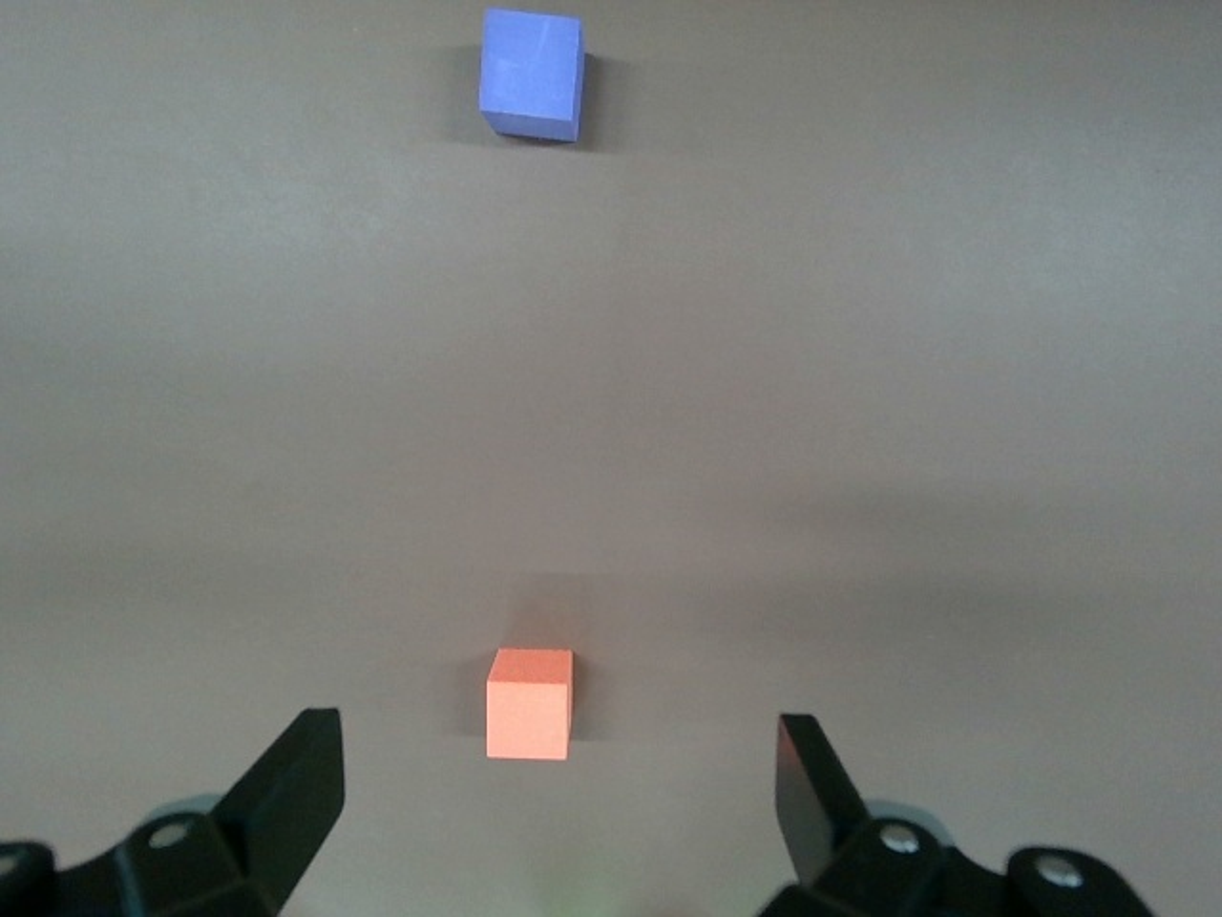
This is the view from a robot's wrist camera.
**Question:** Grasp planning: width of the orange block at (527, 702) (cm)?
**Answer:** 6.3

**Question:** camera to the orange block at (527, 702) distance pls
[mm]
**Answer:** 542

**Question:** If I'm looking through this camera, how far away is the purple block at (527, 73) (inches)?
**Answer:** 18.1

